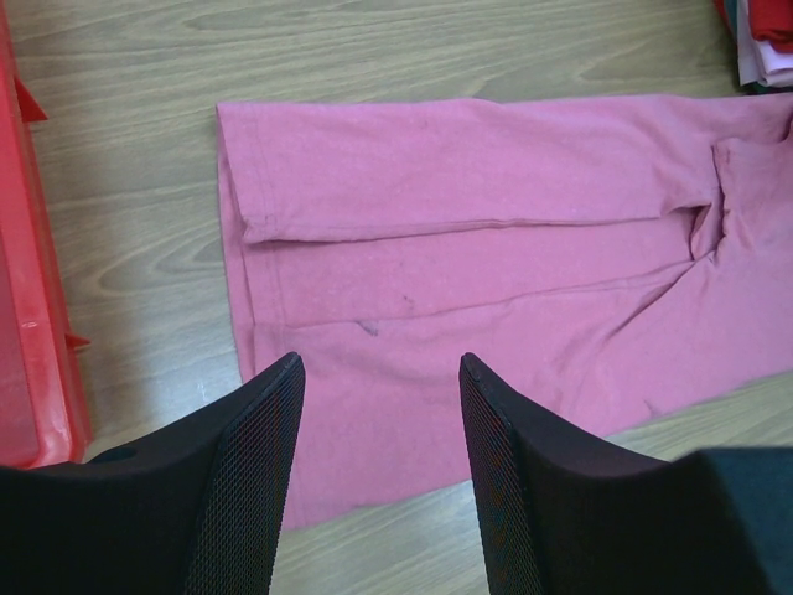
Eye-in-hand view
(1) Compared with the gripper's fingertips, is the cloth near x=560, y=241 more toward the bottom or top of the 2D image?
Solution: top
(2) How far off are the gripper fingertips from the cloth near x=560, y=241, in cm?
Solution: approx. 27.0 centimeters
